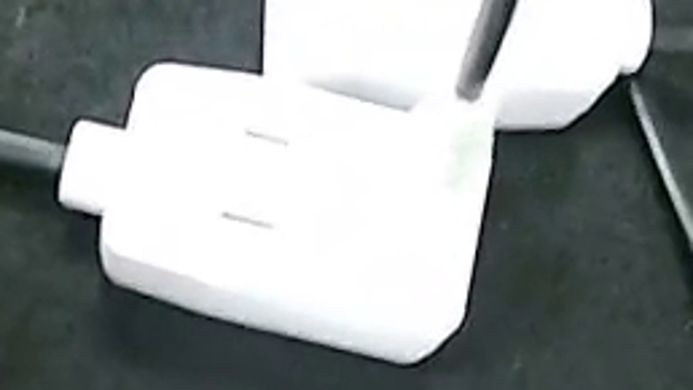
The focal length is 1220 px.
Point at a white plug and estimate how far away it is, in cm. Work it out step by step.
Pixel: (283, 208)
Edge pixels: (65, 169), (475, 240)
Apparent size = √((475 - 65)² + (240 - 169)²) = 416 px
Real size ≈ 5.6 cm
Depth = focal length × real size / apparent size = 1220 × 5.6 / 416 = 16.4 cm
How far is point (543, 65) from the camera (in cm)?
16.9
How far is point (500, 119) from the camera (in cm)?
17.7
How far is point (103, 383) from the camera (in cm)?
16.9
